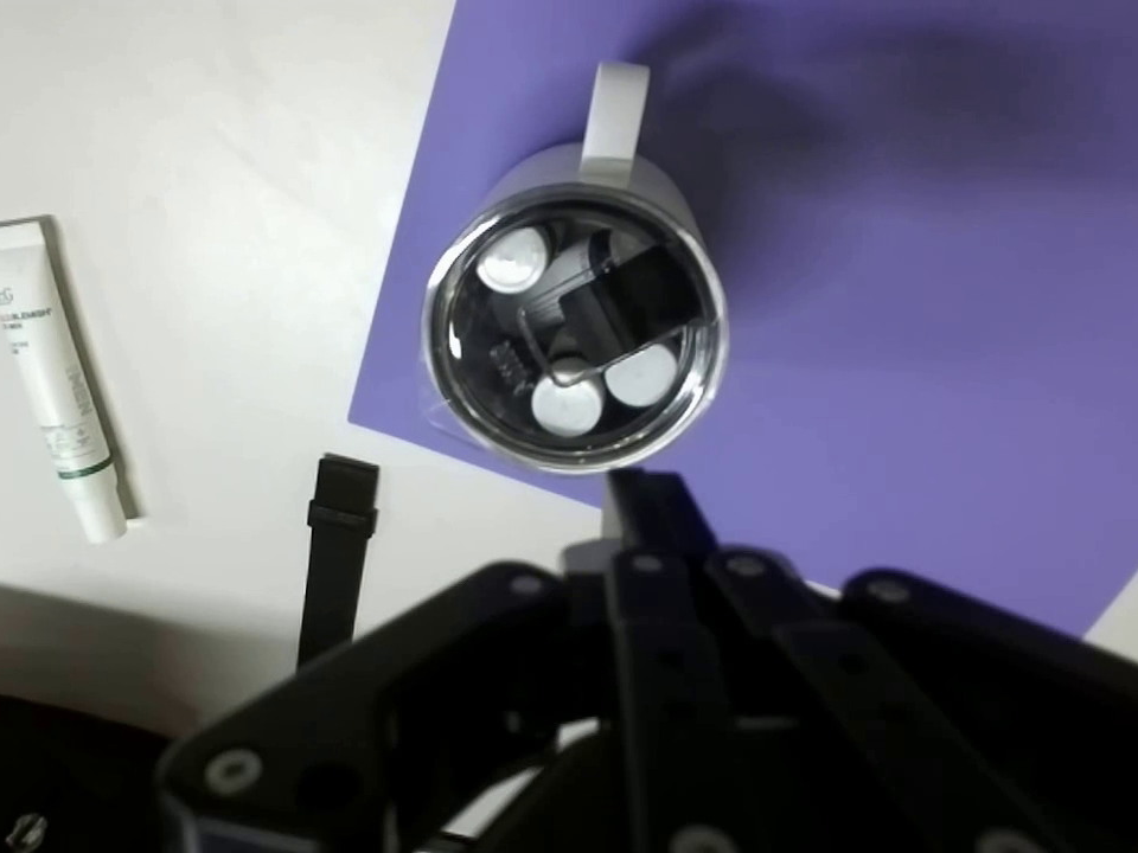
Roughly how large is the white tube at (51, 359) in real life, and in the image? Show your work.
Physical span ≈ 14.2 cm
Edge pixels: (0, 226), (120, 534)
Span in the image = sqrt((120 - 0)^2 + (534 - 226)^2) = 331 px
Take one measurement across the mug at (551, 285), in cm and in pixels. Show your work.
Physical span ≈ 8.0 cm
Edge pixels: (421, 330), (700, 236)
Span in the image = sqrt((700 - 421)^2 + (330 - 236)^2) = 294 px
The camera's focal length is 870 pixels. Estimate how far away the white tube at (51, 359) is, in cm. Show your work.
Distance from the camera = focal length * physical span / span in the image = 870 * 14.2 / 331 = 37.3 cm
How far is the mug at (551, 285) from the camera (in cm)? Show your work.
Distance from the camera = focal length * physical span / span in the image = 870 * 8.0 / 294 = 23.7 cm
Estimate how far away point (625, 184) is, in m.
0.231
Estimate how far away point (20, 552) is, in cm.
43.1
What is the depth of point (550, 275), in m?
0.245
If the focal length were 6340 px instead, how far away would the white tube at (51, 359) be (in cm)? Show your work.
Distance from the camera = focal length * physical span / span in the image = 6340 * 14.2 / 331 = 272.0 cm
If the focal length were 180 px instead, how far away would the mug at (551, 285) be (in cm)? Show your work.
Distance from the camera = focal length * physical span / span in the image = 180 * 8.0 / 294 = 4.9 cm
